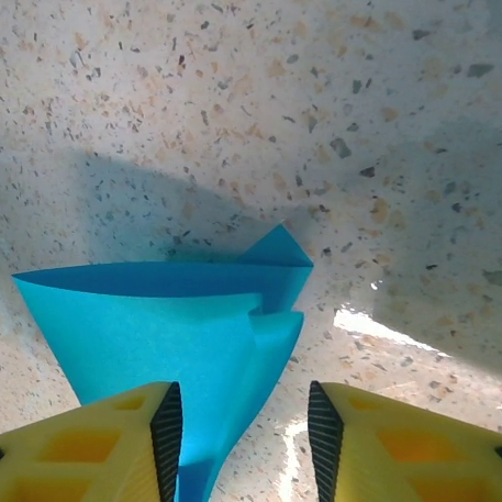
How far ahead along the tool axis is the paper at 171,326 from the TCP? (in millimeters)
22
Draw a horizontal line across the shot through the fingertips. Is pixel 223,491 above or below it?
below
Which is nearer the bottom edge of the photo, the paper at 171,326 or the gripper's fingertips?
the gripper's fingertips
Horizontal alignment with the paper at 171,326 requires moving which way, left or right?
left
